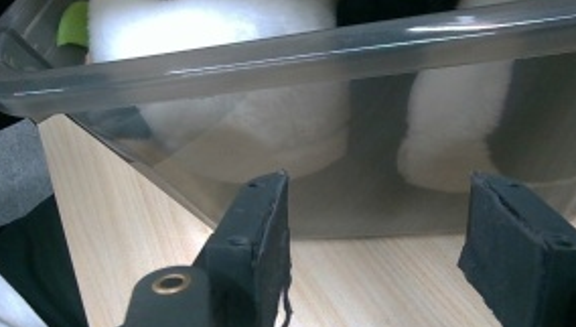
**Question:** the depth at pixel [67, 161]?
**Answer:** roughly 0.317 m

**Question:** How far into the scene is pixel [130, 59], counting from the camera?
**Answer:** roughly 0.127 m

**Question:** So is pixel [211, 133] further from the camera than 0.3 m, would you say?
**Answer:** no

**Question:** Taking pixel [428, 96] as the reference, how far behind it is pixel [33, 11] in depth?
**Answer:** roughly 0.047 m

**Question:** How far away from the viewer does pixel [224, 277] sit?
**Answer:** roughly 0.074 m

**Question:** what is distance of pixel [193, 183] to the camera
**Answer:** roughly 0.184 m

